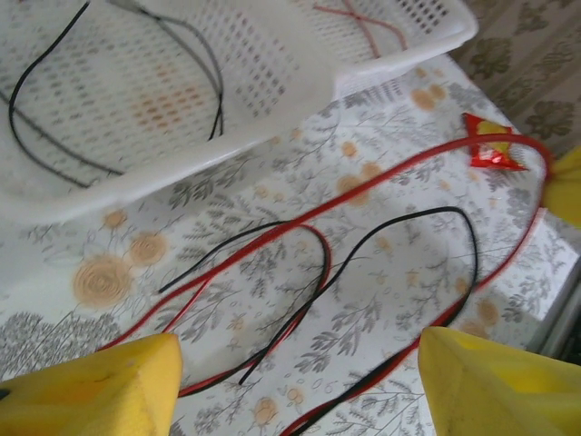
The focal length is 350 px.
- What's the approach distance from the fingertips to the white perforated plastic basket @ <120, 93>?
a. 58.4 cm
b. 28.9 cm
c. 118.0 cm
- b.
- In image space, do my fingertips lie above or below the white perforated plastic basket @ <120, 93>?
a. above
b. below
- b.
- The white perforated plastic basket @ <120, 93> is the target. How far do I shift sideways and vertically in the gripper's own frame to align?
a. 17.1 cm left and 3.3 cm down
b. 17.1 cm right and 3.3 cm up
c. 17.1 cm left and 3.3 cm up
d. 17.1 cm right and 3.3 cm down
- c.
